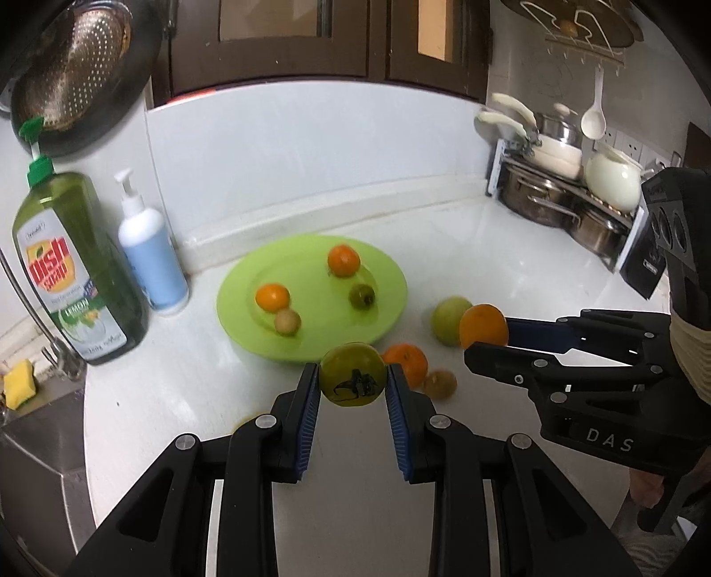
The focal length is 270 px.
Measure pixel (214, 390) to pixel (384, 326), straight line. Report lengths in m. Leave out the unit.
0.176
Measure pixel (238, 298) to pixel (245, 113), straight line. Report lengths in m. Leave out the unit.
0.243
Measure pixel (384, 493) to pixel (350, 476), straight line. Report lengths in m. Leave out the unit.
0.029
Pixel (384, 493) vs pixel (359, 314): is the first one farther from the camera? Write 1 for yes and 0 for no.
0
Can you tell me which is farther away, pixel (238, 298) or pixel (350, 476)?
pixel (238, 298)
